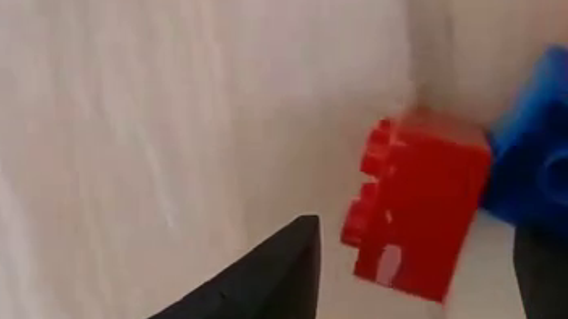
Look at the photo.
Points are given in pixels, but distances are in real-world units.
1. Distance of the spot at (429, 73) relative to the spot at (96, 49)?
8.9 cm
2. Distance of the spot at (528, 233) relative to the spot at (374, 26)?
6.3 cm
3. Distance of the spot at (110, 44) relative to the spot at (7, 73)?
3.3 cm
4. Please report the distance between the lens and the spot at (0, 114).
16.1 cm
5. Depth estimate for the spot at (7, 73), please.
15.8 cm
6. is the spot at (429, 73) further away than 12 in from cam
no
